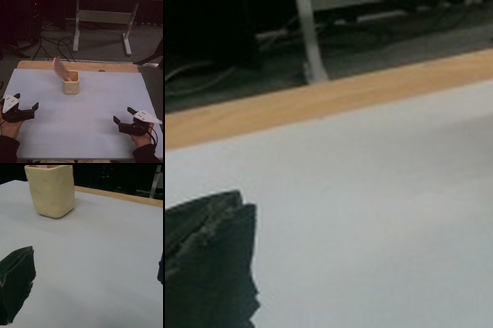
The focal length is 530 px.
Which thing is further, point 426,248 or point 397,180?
point 397,180

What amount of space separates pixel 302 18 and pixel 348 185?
56.50 inches

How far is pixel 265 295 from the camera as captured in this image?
10.78 inches

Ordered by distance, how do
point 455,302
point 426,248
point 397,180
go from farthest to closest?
point 397,180, point 426,248, point 455,302

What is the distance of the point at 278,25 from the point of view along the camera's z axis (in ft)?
6.949

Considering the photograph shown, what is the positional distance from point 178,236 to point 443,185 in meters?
0.260

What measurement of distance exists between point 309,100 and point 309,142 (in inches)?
4.04

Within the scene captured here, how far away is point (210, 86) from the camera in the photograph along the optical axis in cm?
193.2

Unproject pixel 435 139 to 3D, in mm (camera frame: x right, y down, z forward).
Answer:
(75, -17, 365)

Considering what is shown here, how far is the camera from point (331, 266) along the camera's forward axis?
0.927 feet

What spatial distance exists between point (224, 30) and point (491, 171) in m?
1.494

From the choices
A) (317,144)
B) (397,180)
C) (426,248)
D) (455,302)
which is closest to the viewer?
(455,302)

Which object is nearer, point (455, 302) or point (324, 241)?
point (455, 302)

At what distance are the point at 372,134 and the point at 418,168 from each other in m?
0.055

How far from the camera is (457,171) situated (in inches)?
13.05

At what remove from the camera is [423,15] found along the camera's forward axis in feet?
7.370

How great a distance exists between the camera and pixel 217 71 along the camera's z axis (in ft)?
6.622

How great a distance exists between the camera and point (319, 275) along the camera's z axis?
0.914 feet

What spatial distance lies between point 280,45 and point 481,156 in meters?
1.871

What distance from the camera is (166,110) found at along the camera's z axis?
6.006ft

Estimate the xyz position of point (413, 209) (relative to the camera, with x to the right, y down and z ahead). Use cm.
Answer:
(5.0, 2.7, 30.8)

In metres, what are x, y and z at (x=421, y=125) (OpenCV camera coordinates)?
(0.068, -0.029, 0.384)
